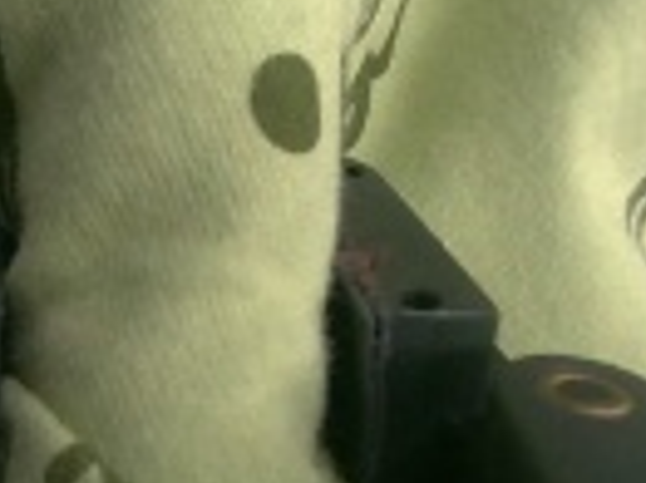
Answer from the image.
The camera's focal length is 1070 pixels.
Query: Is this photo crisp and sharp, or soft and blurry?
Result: The photo is soft and blurry, with little fine detail.
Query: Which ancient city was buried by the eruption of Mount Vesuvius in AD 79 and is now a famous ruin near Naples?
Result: The city was Pompeii.
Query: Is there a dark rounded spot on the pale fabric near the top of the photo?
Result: Yes, there is one.
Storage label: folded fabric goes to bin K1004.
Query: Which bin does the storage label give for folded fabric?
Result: The label gives bin K1004.
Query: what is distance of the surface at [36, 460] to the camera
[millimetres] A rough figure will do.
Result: 77mm
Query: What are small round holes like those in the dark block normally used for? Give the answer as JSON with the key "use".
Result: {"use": "holding screws or bolts"}
